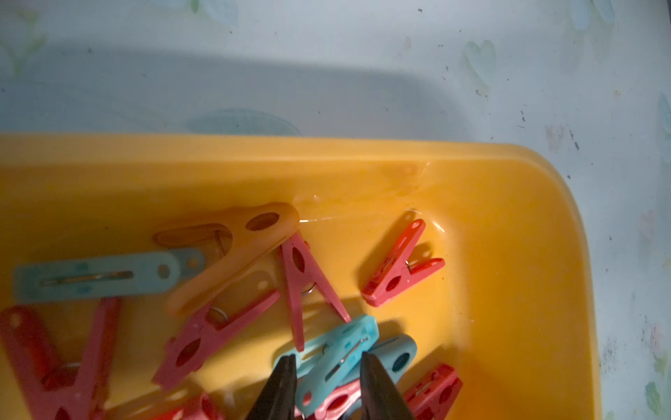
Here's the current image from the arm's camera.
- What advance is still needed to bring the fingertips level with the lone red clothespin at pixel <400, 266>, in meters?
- 0.049 meters
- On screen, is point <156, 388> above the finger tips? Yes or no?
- No
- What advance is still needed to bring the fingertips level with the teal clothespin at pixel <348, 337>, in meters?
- 0.023 meters
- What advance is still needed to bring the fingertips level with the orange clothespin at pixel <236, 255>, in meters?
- 0.015 meters
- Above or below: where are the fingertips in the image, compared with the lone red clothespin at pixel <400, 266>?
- Below
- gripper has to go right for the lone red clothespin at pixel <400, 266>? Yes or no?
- Yes
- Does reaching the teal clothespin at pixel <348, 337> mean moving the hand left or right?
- Right
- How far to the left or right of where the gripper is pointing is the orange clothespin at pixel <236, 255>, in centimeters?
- Left 3.6 centimeters
